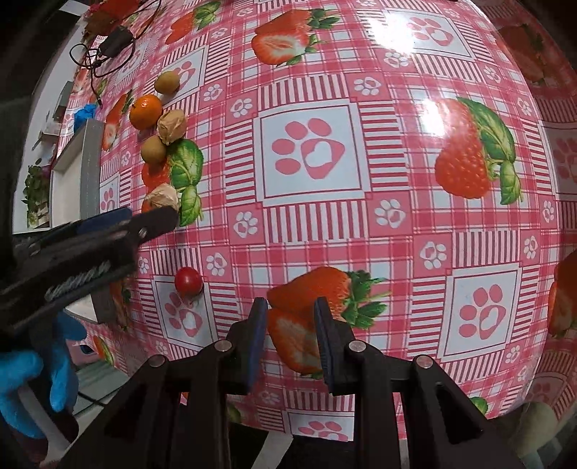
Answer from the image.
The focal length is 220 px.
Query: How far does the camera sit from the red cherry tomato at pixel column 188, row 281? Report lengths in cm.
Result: around 15.9 cm
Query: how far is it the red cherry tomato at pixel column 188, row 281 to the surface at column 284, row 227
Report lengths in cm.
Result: around 8.7 cm
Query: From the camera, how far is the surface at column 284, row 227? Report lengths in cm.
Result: around 14.8 cm
